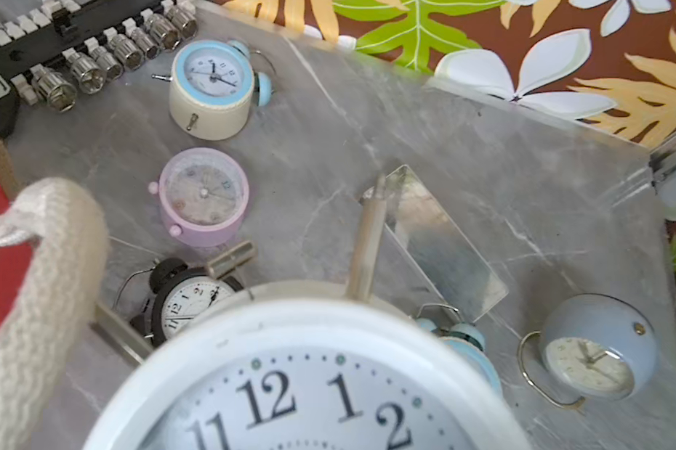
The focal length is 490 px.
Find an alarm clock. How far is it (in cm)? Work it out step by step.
Location: (598, 335)
Endpoints: (576, 295), (596, 397)
Size in the image = √((596 − 576)² + (397 − 295)²) = 104 px
True size ≈ 9.0 cm
Depth = focal length × true size ÷ size in the image = 490 × 9.0 ÷ 104 = 42.4 cm
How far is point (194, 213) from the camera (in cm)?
45.5
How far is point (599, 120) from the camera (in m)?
0.651
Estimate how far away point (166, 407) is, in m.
0.075
